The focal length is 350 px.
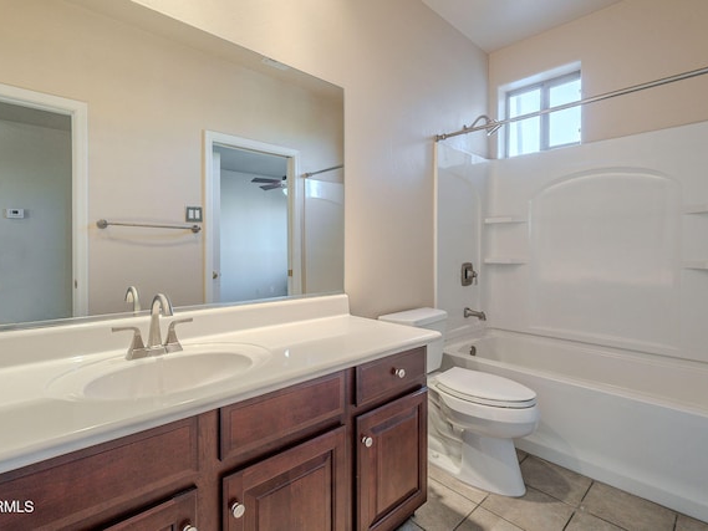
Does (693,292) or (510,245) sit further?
(510,245)

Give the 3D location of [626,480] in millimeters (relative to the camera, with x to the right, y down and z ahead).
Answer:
(1280, 1015, 1692)

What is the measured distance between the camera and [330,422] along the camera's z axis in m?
1.04

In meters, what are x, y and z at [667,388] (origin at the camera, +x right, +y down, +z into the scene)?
(1.79, 0.71, 2.07)

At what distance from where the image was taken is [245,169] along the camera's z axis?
141 centimetres

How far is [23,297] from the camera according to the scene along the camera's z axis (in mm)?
955

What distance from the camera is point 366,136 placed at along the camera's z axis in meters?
1.87

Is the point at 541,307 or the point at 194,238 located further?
the point at 541,307

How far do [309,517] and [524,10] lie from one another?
10.0 feet

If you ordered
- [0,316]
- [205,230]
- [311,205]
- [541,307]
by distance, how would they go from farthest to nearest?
[541,307] → [311,205] → [205,230] → [0,316]

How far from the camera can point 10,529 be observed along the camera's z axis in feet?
1.80

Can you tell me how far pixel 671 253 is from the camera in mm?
2115

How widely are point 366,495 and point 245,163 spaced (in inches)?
51.0

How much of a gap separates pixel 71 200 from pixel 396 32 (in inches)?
74.4

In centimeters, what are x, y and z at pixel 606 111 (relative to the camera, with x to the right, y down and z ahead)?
(171, -105, 244)

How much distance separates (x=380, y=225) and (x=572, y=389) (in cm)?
132

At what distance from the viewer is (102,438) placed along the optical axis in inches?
24.4

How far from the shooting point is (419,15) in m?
2.21

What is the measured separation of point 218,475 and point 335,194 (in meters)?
1.29

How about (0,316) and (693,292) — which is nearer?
(0,316)

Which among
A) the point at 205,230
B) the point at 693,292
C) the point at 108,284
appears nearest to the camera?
the point at 108,284

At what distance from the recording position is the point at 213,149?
131 centimetres

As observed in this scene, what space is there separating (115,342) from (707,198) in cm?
292
